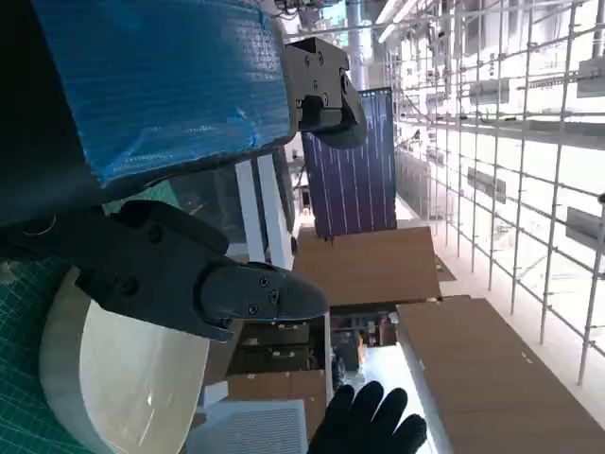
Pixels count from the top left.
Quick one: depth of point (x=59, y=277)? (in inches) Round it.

12 in

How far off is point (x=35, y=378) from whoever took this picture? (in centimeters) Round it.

26 cm

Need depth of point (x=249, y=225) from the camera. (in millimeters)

1420 mm

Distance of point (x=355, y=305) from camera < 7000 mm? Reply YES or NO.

YES

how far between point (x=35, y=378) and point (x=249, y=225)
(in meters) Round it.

1.17 m

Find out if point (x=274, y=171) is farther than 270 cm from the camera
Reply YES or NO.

NO

